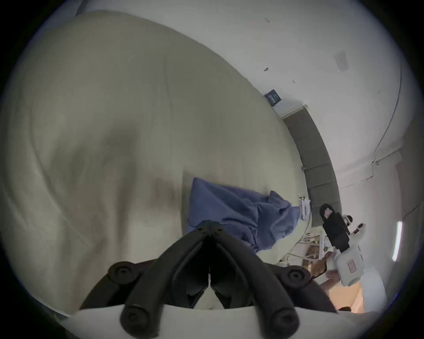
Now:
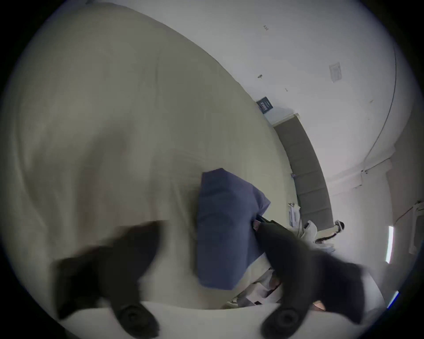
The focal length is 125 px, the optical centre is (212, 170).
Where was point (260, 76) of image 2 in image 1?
[266, 69]
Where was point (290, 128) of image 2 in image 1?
[299, 120]
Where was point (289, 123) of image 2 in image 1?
[298, 114]
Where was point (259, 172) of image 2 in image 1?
[270, 170]
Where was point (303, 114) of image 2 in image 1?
[311, 105]
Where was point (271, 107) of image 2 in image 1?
[279, 99]
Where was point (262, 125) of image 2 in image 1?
[271, 120]
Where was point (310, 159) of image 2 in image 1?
[320, 151]
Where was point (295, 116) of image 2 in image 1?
[303, 107]
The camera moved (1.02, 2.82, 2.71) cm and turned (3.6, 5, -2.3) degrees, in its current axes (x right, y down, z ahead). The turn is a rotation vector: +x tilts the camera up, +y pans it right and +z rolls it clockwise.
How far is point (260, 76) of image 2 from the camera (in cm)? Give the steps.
Same point in image 1: (266, 69)
Lens distortion: too large to triangulate
Depth by eye ≈ 79.8 cm
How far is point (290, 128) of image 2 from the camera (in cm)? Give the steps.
Same point in image 1: (299, 120)
Lens distortion: too large to triangulate
Depth by eye ≈ 107.1 cm
